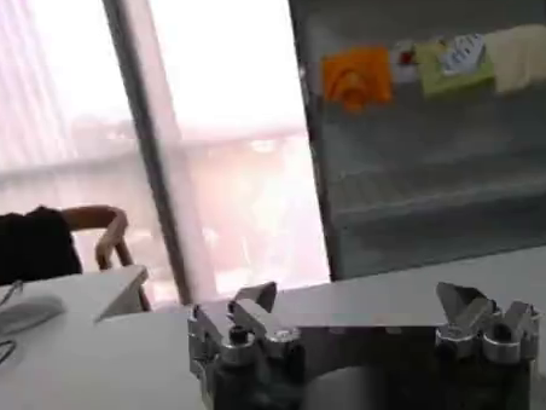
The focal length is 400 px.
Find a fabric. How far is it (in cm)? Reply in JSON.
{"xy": [521, 47], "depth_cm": 106.1}
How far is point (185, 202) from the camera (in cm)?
174.3
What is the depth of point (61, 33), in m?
1.60
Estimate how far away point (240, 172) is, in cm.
170.5
